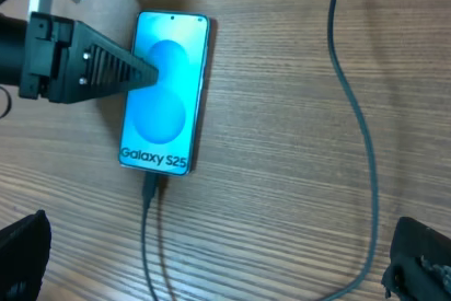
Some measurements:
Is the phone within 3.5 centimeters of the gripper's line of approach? no
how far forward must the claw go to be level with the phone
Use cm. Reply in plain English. Along the gripper's pointing direction, the phone lies ahead of the fingertips by 21.5 centimeters.
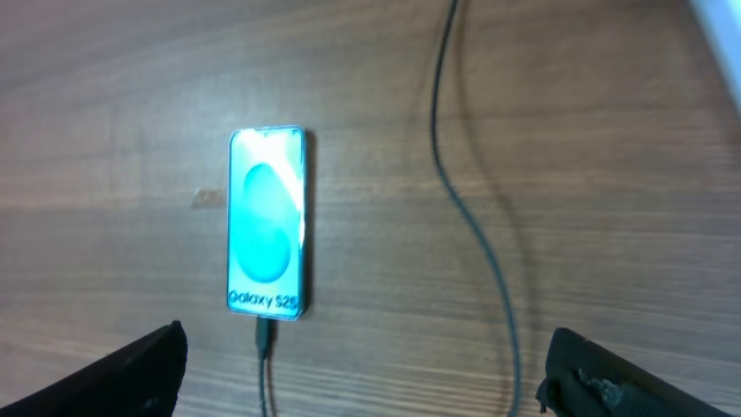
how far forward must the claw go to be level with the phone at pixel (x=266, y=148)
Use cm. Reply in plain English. Along the gripper's pointing direction, the phone lies ahead of the fingertips by 21.5 centimeters.
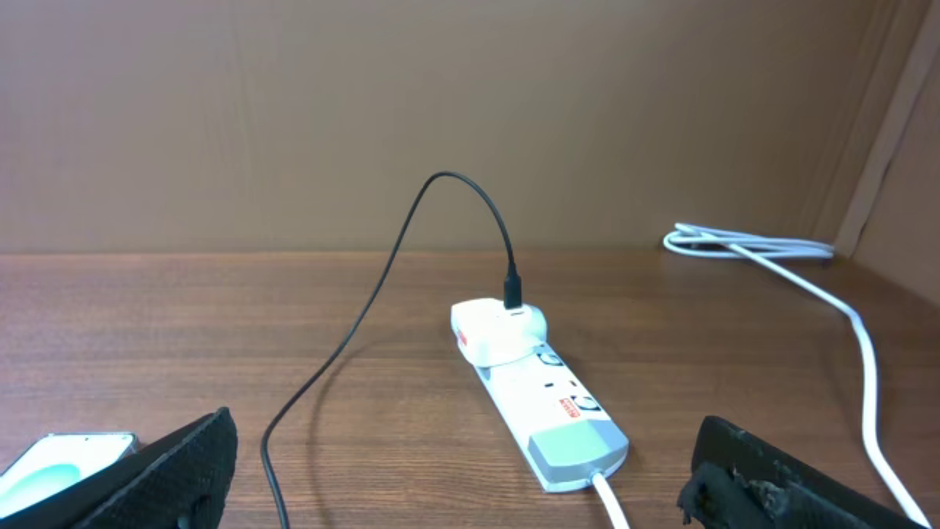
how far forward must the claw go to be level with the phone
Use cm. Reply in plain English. Along the gripper's pointing direction, the phone lies ahead of the fingertips by 15.6 centimeters.
